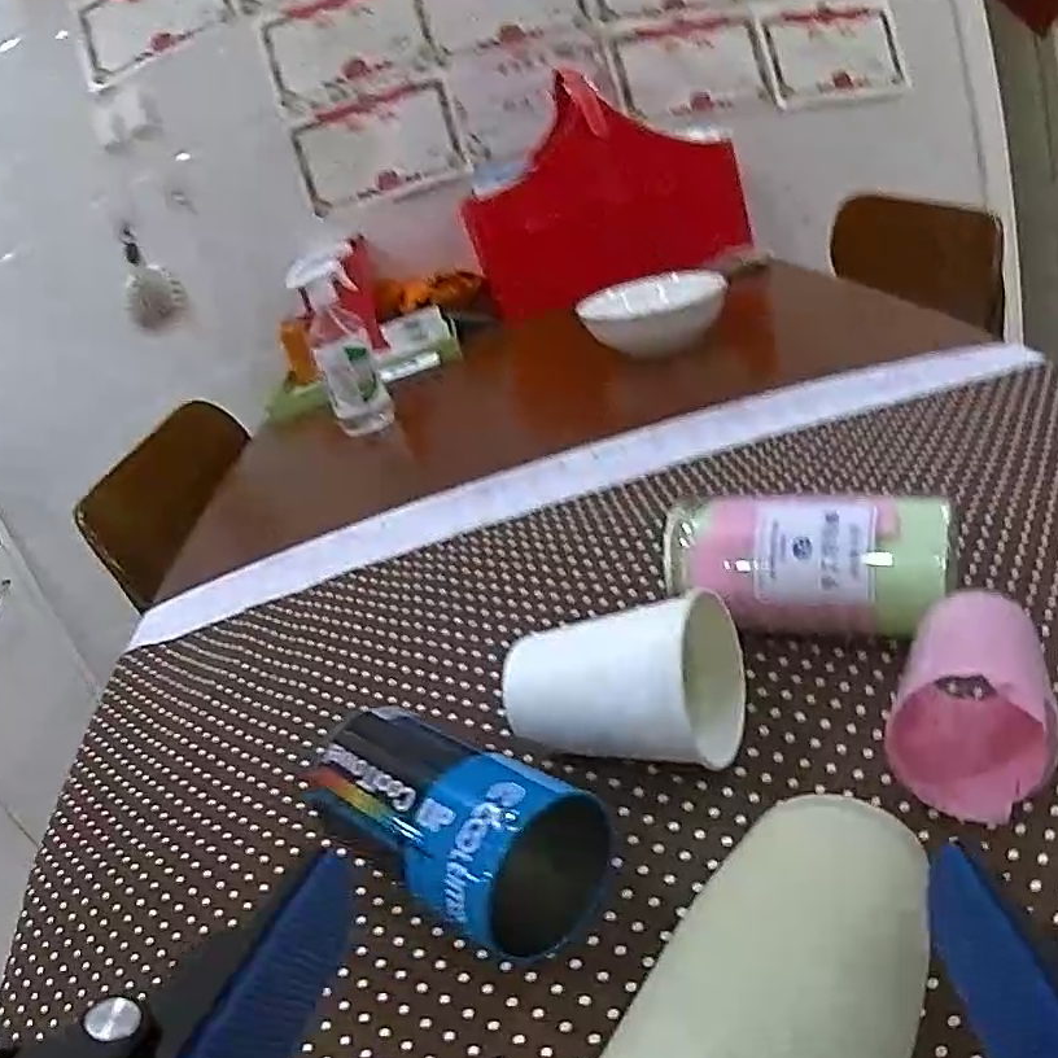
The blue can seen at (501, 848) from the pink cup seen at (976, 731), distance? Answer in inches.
7.7
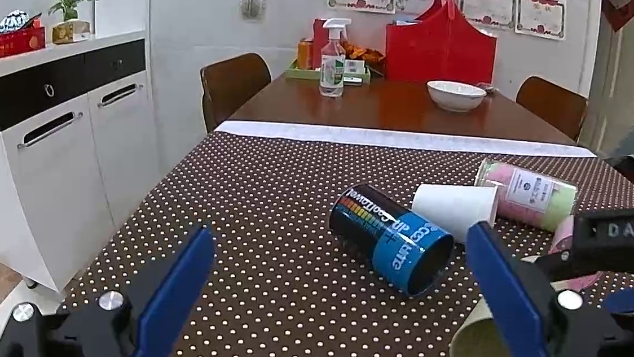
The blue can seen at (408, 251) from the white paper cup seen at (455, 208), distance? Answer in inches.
3.8
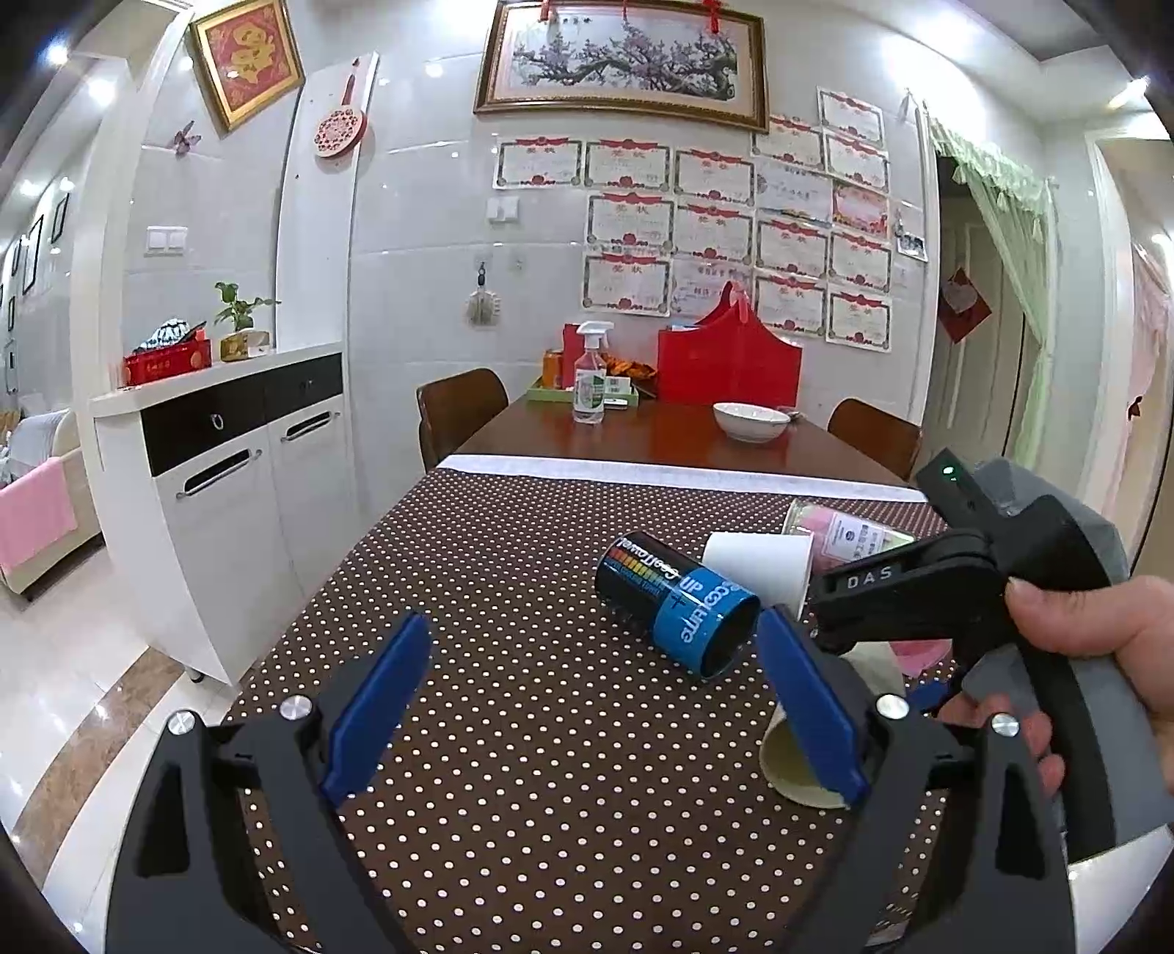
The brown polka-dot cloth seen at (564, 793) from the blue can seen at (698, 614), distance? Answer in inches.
5.3
